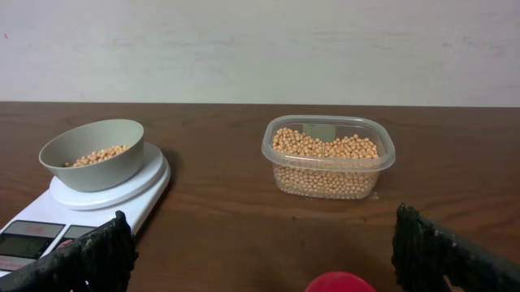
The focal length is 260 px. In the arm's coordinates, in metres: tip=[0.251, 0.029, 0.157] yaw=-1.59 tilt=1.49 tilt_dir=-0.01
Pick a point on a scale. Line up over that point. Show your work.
Scale: pixel (67, 212)
Where the gripper would land: below the image
Offset right in the image: about -0.237 m
Offset up in the image: about 0.167 m
Image right, in the arm's axes = (cos(yaw), sin(yaw)) = (cos(-1.59), sin(-1.59)) = (-0.019, -1.000)
Image up, in the arm's axes = (-sin(yaw), cos(yaw)) = (1.000, -0.019)
Move = offset right * image right + offset up * image up = -0.237 * (-0.019, -1.000) + 0.167 * (1.000, -0.019) = (0.172, 0.234) m
Target = tip + move = (0.251, 0.029) + (0.172, 0.234) = (0.423, 0.263) m
Distance to move = sqrt(0.172^2 + 0.234^2) = 0.290 m
Lined up before the move (within 0.02 m)? 0.290 >= 0.02, so no
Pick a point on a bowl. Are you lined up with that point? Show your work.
Bowl: pixel (93, 178)
Where the gripper would land: below the image
Offset right in the image: about -0.190 m
Offset up in the image: about 0.170 m
Image right, in the arm's axes = (cos(yaw), sin(yaw)) = (cos(-1.59), sin(-1.59)) = (-0.019, -1.000)
Image up, in the arm's axes = (-sin(yaw), cos(yaw)) = (1.000, -0.019)
Move = offset right * image right + offset up * image up = -0.190 * (-0.019, -1.000) + 0.170 * (1.000, -0.019) = (0.174, 0.187) m
Target = tip + move = (0.251, 0.029) + (0.174, 0.187) = (0.425, 0.216) m
Distance to move = sqrt(0.174^2 + 0.187^2) = 0.255 m
Lined up (within 0.02 m)? 0.255 >= 0.02, so no
